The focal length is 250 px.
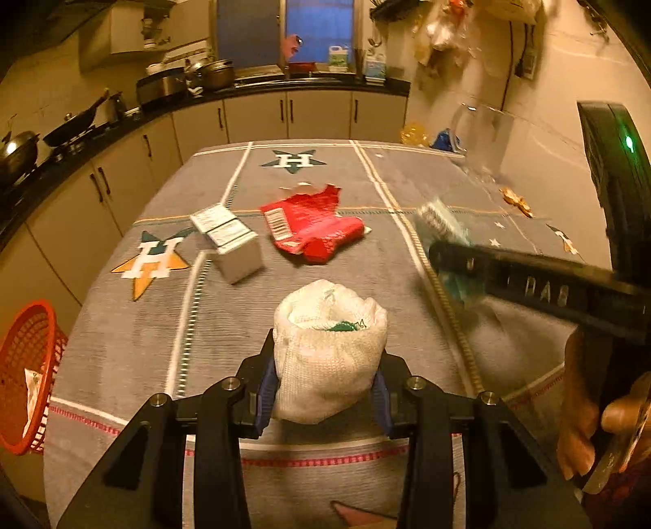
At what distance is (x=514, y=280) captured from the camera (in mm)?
80

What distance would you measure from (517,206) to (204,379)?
1.636 feet

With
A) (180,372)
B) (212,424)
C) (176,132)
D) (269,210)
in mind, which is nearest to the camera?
(212,424)

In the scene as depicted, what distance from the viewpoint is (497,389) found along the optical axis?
0.136 metres

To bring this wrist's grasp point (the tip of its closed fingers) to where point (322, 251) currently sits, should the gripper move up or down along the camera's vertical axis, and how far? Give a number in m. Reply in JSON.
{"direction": "up", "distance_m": 0.051}

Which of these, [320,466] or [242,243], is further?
[242,243]

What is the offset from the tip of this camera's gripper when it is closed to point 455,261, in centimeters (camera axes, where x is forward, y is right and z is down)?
(0.8, 8.2, -4.1)

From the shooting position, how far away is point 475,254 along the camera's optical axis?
0.122 meters

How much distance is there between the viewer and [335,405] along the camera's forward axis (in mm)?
84

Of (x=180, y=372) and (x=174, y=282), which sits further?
(x=174, y=282)

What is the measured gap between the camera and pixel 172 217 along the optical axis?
0.268 metres

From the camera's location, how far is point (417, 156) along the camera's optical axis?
0.441 m

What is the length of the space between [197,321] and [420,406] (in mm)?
165

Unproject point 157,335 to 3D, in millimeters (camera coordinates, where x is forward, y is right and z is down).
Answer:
(159, -129, 50)

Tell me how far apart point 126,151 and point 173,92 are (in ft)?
1.879

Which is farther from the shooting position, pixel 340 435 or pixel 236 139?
pixel 236 139

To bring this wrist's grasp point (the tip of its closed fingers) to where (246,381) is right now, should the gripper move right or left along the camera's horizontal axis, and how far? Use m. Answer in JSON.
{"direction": "left", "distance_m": 0.027}

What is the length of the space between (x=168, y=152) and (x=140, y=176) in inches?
13.05

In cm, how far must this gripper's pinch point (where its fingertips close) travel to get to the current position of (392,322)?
7.2

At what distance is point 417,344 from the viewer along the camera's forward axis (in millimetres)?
167

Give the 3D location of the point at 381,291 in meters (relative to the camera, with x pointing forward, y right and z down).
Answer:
(0.200, 0.048, 0.018)

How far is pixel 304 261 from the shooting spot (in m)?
0.222

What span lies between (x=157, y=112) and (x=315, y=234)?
4.682ft

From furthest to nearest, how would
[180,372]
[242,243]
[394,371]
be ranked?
[242,243] > [180,372] > [394,371]

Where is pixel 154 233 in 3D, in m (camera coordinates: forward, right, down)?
(0.246, -0.201, -0.043)

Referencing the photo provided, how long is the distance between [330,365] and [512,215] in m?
0.399

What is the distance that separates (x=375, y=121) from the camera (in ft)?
4.147
